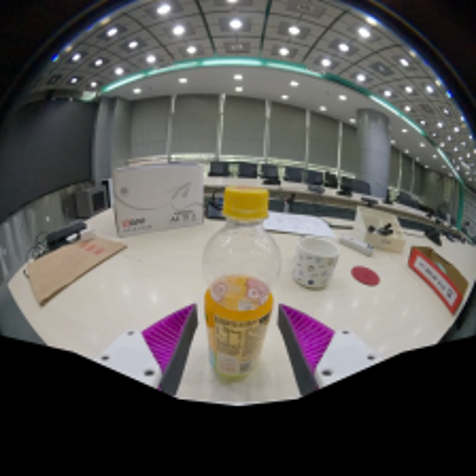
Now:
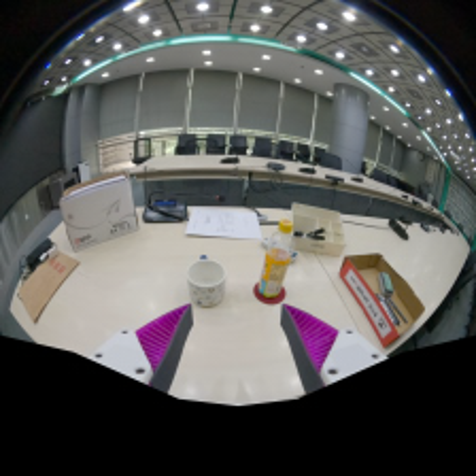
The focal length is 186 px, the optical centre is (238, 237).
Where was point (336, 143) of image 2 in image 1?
[363, 170]
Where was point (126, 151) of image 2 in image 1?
hidden
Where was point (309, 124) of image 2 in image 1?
[335, 153]
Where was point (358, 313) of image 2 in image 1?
[430, 291]
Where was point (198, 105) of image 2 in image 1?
[230, 132]
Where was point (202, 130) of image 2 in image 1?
[234, 158]
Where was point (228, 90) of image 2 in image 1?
[258, 118]
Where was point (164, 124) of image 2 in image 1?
[196, 149]
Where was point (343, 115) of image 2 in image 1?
[367, 141]
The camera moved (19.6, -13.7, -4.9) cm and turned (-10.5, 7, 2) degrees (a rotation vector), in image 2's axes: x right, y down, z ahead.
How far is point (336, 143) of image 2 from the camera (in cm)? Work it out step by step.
In image 1: (363, 170)
Lens distortion: too large to triangulate
Estimated depth ≈ 363.5 cm
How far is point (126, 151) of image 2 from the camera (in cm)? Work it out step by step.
In image 1: hidden, so can't triangulate
Estimated depth ≈ 412.0 cm
